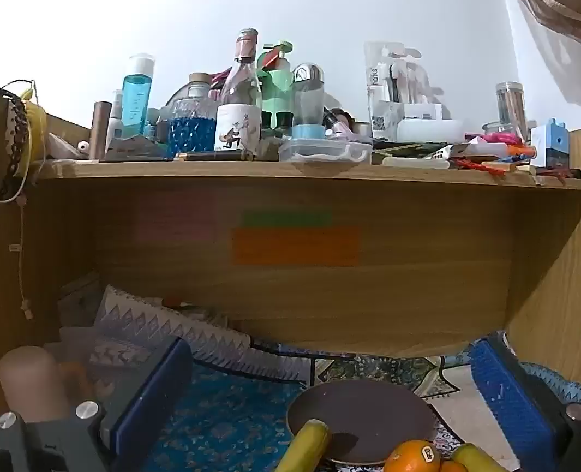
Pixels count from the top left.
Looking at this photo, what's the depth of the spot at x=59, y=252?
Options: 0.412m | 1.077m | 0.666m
0.412m
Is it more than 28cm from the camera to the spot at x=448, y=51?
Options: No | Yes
Yes
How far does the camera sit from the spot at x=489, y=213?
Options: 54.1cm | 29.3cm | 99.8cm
54.1cm
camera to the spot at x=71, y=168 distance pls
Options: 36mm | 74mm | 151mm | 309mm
309mm
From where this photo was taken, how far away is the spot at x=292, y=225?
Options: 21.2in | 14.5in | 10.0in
21.2in
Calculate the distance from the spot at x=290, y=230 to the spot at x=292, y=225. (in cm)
0.9cm
